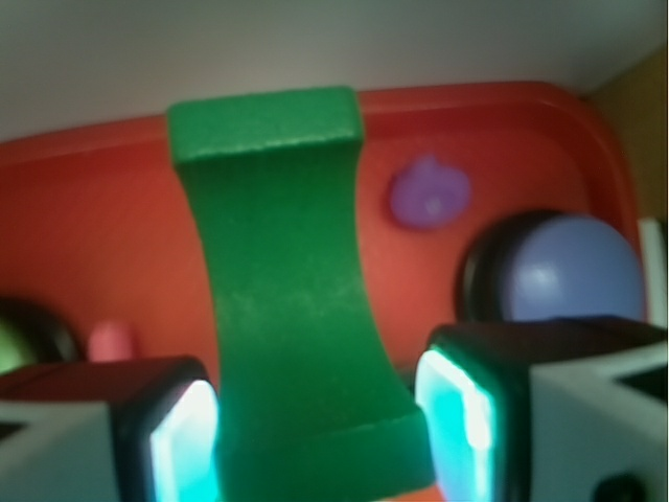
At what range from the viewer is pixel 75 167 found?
0.153m

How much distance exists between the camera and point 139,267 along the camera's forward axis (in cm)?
15.8

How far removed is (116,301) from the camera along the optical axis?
0.511 feet

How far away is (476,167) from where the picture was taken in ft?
0.546

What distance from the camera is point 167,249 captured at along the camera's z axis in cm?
15.9

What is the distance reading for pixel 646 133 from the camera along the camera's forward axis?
0.483 feet

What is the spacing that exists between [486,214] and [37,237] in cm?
21.5

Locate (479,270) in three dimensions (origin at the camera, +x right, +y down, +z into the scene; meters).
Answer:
(0.072, 0.006, 0.152)

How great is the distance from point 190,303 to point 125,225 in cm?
4.8

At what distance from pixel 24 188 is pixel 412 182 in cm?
18.0

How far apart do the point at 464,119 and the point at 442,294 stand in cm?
8.4

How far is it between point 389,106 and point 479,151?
0.171ft

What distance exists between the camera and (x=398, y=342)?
0.525 feet

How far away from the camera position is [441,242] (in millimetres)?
164

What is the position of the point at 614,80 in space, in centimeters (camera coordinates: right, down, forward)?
(14.8, -8.8, 15.5)

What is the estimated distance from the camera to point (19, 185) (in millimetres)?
152

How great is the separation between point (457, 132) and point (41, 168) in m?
0.198

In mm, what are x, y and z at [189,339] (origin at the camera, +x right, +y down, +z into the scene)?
(-59, 38, 158)
